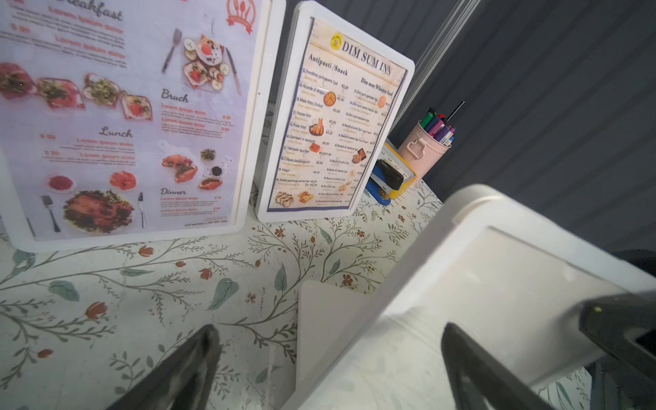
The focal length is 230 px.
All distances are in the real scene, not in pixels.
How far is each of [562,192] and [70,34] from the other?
72.0 cm

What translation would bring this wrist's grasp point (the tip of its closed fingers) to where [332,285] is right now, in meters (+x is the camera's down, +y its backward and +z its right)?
(0.042, -0.187, 0.006)

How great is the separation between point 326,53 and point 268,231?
0.640 ft

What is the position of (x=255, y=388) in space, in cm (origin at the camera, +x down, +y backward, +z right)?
(14.2, -18.9, -6.0)

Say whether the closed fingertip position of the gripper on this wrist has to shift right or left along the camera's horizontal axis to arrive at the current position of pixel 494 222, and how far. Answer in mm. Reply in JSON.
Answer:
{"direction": "right", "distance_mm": 58}

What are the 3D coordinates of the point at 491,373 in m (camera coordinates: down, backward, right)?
(0.046, -0.067, 0.048)

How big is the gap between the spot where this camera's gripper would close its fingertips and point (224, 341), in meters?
0.150

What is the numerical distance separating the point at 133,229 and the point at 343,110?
235mm

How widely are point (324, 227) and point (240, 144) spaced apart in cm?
17.2

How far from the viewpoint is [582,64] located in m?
0.443

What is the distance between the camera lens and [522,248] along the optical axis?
0.302ft

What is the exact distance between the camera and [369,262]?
1.109ft

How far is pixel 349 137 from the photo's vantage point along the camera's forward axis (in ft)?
0.957

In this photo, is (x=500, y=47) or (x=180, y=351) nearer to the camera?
(x=180, y=351)

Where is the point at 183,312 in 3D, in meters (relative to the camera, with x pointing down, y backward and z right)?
(0.087, -0.197, -0.125)

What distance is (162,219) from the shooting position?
21.1 centimetres

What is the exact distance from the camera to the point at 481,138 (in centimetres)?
58.3

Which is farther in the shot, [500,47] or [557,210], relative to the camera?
[500,47]

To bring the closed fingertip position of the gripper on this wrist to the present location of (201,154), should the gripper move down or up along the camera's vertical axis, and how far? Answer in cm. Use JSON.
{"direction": "up", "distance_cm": 9.1}

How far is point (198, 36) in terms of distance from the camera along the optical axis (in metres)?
0.153

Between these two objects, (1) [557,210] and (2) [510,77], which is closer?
(1) [557,210]

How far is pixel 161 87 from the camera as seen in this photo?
157 mm

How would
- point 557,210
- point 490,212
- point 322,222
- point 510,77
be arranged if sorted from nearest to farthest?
point 490,212 < point 322,222 < point 557,210 < point 510,77

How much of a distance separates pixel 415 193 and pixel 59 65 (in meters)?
0.569

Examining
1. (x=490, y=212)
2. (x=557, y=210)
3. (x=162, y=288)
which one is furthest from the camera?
(x=557, y=210)

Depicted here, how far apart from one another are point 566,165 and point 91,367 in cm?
74.2

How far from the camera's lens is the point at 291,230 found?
1.005 feet
